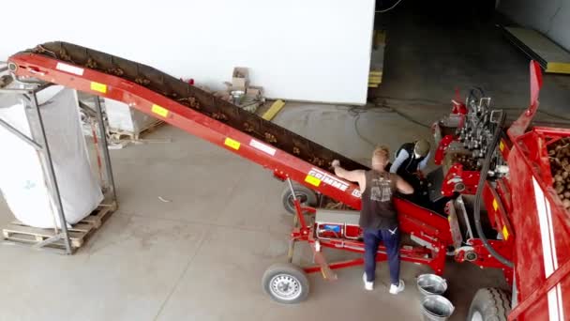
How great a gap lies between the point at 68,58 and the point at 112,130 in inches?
122

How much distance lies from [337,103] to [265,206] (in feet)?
12.8

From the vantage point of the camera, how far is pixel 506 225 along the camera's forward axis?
3.12m

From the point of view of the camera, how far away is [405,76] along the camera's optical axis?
10.2 meters

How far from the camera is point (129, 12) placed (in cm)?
835

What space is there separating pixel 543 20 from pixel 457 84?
6350 mm

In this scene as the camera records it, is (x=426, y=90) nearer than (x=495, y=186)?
No

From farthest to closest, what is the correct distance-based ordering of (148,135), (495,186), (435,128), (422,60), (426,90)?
(422,60) → (426,90) → (148,135) → (435,128) → (495,186)

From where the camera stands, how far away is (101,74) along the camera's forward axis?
376 cm

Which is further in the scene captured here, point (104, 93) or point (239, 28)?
point (239, 28)

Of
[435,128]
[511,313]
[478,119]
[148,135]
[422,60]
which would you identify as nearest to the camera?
[511,313]

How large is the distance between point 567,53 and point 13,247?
1269cm

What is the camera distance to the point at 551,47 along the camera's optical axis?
11516 mm

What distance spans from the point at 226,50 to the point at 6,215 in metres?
4.81

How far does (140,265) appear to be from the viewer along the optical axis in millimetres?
4402

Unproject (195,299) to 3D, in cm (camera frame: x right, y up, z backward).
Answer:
(-81, -126, -400)

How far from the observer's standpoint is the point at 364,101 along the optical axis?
337 inches

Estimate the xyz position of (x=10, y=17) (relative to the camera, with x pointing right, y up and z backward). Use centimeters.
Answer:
(-544, 284, -878)

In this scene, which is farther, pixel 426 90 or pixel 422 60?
pixel 422 60

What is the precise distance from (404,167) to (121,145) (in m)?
4.36

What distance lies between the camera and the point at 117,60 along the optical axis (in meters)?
4.04

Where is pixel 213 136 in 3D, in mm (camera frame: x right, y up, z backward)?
(-611, 204, -3770)

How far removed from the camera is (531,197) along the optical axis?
275cm
